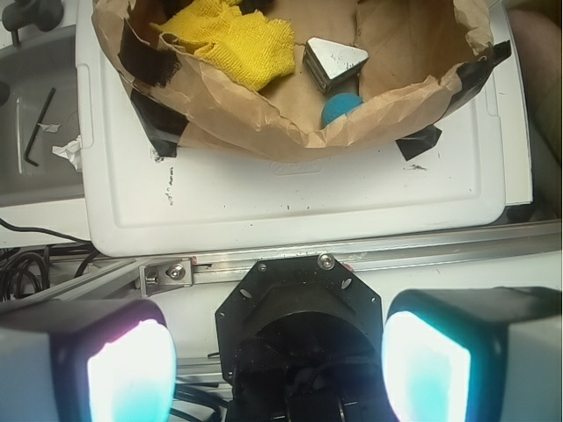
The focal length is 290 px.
the spot at (353,241) range from camera ... 32.3cm
